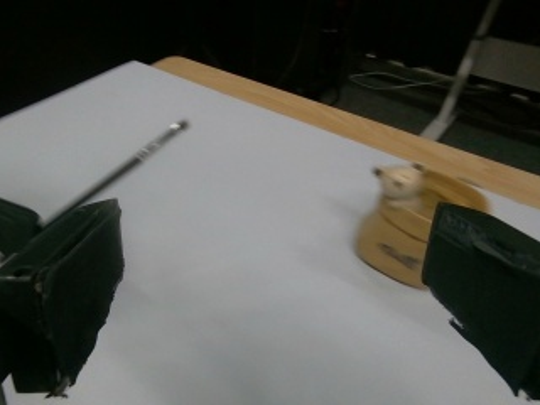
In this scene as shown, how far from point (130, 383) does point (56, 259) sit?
223 millimetres

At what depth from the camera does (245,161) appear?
0.435 metres

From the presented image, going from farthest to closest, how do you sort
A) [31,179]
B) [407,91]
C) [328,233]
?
[407,91] → [31,179] → [328,233]

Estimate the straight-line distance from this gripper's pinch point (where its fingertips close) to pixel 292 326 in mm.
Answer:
198

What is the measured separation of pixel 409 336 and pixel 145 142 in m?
0.356

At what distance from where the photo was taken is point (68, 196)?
37.2 centimetres

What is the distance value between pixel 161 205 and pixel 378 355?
0.793 feet

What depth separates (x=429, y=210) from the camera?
1.108 ft

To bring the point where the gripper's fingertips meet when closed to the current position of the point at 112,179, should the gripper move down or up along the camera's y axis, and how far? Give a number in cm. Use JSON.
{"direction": "up", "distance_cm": 3.4}

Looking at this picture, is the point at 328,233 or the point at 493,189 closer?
the point at 328,233

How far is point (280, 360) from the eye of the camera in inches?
10.56

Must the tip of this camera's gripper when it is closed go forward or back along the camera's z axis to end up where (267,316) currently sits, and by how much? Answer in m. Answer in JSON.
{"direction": "forward", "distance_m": 0.180}

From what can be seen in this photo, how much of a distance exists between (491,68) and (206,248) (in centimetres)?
157.7

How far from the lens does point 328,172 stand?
0.429m

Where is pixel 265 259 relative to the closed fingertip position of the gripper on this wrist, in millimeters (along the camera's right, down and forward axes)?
(-3, 43, 221)

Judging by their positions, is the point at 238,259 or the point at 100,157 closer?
the point at 238,259

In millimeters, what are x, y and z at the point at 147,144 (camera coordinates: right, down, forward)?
(-153, -73, 447)

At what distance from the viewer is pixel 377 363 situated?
0.273 metres

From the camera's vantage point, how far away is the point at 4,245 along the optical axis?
203mm

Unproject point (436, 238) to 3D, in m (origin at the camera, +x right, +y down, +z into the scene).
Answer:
(0.037, 0.008, 0.086)

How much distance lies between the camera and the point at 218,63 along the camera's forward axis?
63.92 inches

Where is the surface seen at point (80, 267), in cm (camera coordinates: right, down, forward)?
(-3.9, 1.3, 7.2)

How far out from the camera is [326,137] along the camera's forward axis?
0.483m

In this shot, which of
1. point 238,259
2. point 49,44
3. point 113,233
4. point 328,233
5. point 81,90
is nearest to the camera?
point 113,233

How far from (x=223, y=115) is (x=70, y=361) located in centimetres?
46.6

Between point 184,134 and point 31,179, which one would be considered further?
point 184,134

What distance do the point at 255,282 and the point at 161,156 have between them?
20.8cm
